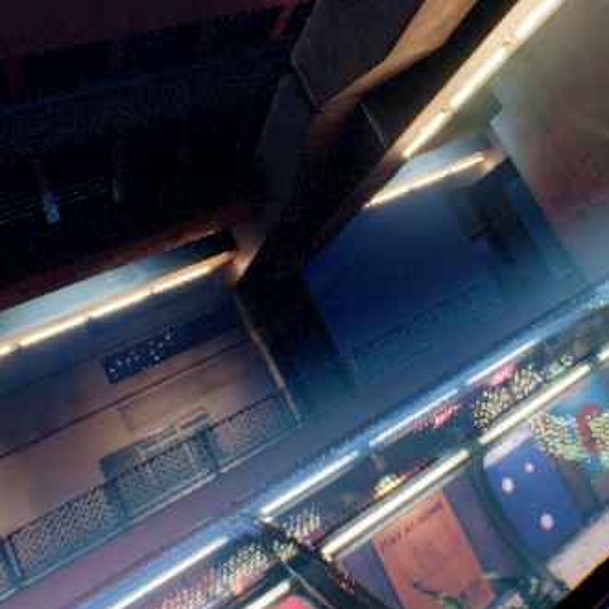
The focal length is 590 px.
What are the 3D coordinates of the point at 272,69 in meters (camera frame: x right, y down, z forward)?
(-0.82, -6.29, 15.19)

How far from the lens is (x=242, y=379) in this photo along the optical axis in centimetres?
3834

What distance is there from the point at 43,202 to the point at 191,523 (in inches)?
353

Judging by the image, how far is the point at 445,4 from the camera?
9.43 metres

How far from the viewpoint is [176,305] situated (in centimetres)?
3825

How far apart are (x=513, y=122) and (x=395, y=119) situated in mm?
10321

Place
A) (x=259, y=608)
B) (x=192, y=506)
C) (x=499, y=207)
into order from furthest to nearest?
(x=499, y=207)
(x=192, y=506)
(x=259, y=608)

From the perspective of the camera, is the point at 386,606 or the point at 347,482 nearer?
the point at 386,606

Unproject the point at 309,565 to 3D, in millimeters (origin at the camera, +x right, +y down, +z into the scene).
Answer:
(82, 2460, 6021)

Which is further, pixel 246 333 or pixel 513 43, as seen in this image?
pixel 246 333

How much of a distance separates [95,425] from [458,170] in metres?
24.7

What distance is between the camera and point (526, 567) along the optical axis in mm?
16725

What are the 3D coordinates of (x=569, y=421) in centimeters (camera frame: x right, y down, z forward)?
(904, 389, 1989)

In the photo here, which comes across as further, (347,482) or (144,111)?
(347,482)

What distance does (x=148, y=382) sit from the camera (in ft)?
121

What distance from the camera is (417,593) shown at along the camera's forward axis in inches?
680

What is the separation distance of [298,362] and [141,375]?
13314mm

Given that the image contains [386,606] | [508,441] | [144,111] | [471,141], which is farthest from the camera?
[471,141]

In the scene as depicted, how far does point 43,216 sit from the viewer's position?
16.2m

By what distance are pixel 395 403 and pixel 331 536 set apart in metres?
12.2

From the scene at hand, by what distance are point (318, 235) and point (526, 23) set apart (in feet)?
36.9

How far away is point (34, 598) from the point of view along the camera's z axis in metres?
15.1

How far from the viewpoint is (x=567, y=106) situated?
62.5ft
